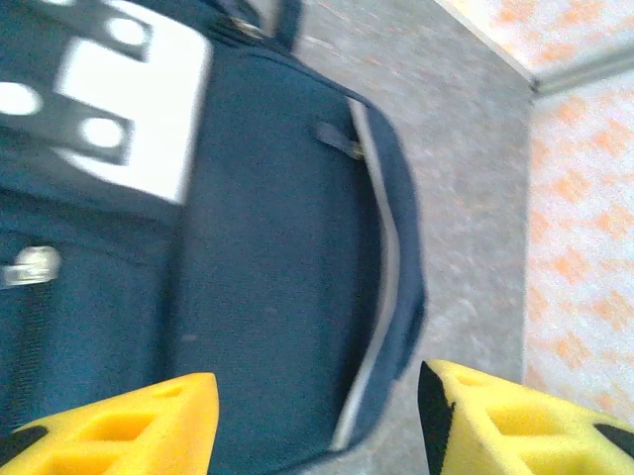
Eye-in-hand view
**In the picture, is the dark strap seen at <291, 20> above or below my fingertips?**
above

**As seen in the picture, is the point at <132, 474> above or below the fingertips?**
below

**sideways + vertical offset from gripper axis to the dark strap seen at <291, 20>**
26 millimetres left, 98 millimetres up

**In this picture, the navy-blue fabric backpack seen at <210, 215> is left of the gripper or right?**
left

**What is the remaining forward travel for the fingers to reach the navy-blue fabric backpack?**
116 millimetres

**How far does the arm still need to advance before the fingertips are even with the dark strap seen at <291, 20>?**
344 millimetres

